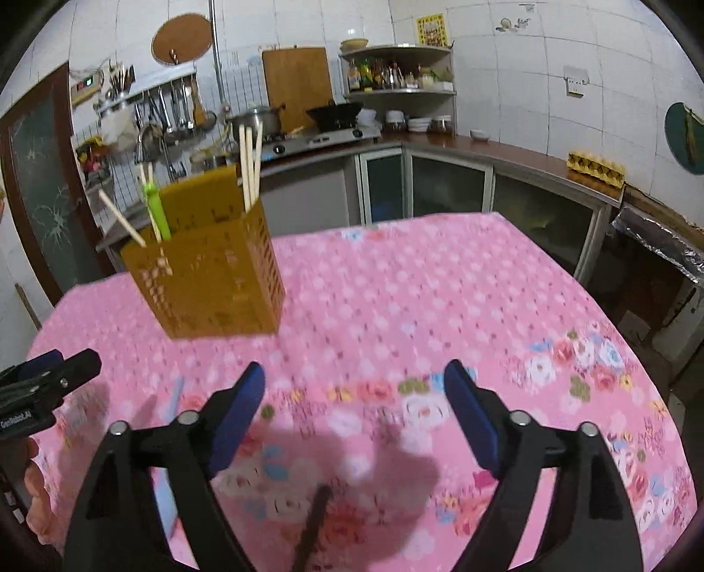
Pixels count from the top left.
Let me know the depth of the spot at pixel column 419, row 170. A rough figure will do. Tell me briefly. Close to 131 cm.
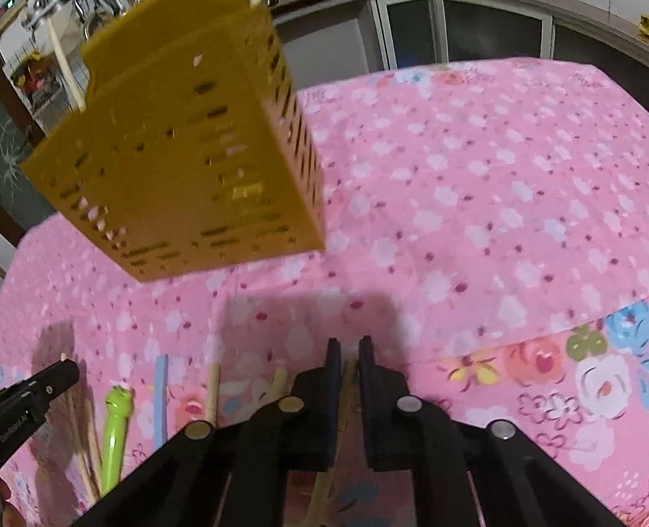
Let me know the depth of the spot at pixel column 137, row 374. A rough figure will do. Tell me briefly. Close to 16 cm.
